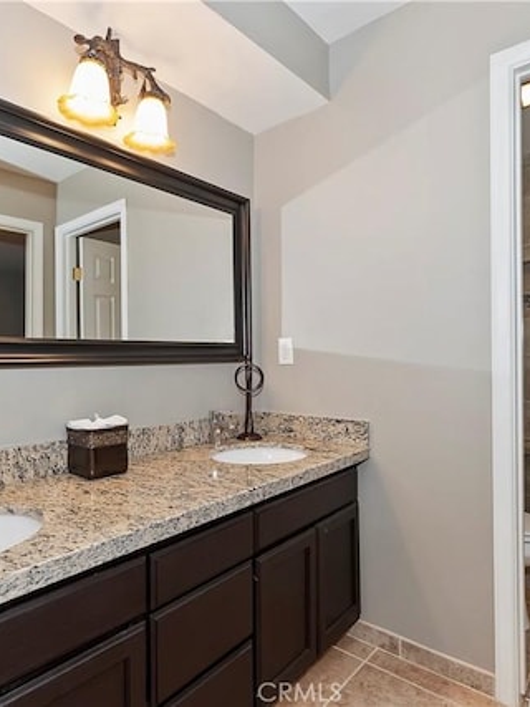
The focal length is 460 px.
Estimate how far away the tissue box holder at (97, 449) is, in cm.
141.3
